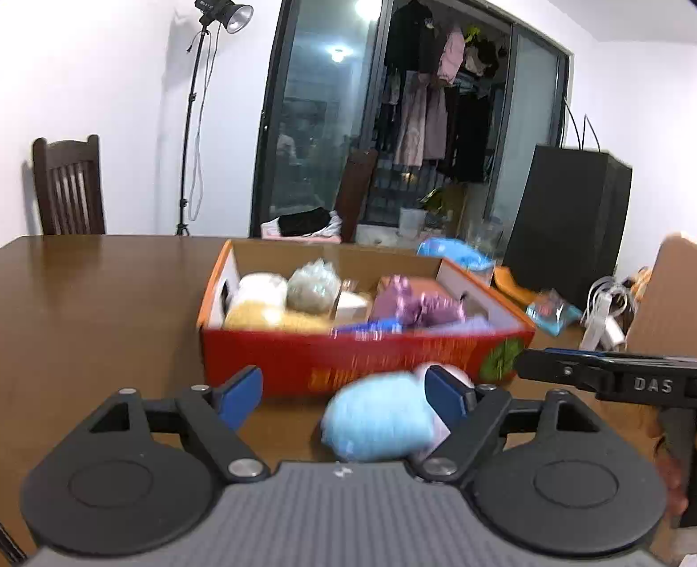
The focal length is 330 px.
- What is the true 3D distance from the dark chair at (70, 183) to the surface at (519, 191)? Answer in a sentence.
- I get 2.75 m.
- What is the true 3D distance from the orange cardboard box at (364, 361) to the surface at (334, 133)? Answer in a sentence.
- I get 1.94 m.
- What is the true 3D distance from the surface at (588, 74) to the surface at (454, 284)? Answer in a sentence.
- I get 3.07 m.
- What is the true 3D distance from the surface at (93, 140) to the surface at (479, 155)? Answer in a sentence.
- I get 3.36 m.
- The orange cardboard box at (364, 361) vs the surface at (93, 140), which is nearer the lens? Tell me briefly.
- The orange cardboard box at (364, 361), I think.
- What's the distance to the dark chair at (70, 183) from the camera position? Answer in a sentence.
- It's 0.67 m away.
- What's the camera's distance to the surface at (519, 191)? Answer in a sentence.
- I'd estimate 2.33 m.
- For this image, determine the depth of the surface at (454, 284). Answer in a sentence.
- That's 0.47 m.
